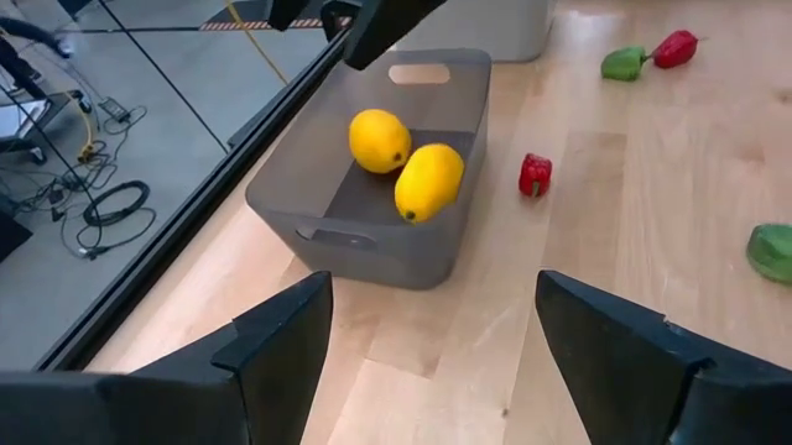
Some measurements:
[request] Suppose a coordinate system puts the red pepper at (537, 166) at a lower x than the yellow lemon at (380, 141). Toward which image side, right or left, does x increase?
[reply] left
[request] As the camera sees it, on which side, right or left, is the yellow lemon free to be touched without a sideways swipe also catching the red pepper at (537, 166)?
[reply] left
